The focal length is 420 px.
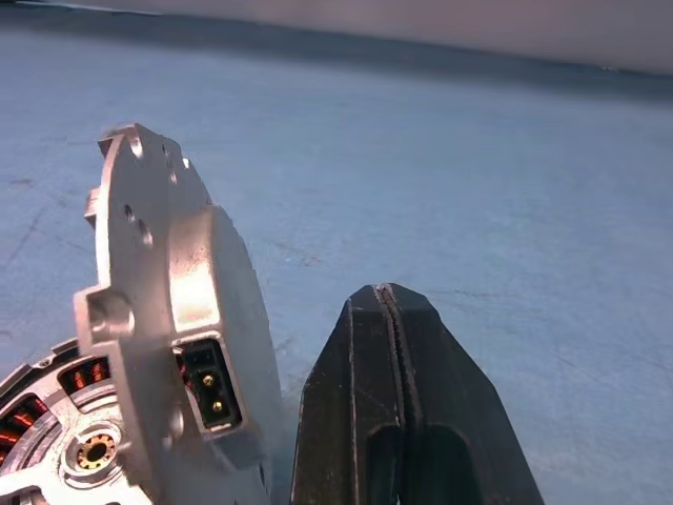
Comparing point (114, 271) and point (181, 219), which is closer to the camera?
point (114, 271)

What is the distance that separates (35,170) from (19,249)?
0.282ft

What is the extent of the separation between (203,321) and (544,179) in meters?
0.295

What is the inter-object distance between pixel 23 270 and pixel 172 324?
0.206m

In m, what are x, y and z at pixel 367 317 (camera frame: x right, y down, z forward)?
(0.007, 0.012, 0.079)

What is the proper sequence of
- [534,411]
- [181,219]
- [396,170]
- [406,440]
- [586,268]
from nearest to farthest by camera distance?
[406,440] → [181,219] → [534,411] → [586,268] → [396,170]

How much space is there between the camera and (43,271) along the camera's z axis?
0.227 metres

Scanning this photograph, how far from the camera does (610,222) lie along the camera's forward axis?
268 mm

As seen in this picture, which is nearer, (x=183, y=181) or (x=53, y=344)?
(x=183, y=181)

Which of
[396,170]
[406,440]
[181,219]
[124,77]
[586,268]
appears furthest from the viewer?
[124,77]

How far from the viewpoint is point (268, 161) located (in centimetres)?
30.9

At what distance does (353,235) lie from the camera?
0.823ft

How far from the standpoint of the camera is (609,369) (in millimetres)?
190

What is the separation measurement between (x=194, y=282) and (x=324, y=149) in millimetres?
259

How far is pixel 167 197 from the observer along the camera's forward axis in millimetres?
93

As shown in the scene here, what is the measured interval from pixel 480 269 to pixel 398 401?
185mm

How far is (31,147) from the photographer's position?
0.316m

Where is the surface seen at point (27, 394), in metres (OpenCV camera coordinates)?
(-0.093, 0.042, 0.126)

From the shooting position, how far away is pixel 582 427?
172 mm

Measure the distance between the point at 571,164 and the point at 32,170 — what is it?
0.399 metres

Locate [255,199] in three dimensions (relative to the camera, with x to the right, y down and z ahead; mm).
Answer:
(-52, -37, 275)

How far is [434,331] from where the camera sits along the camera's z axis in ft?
0.245

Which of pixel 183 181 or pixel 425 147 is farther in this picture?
pixel 425 147
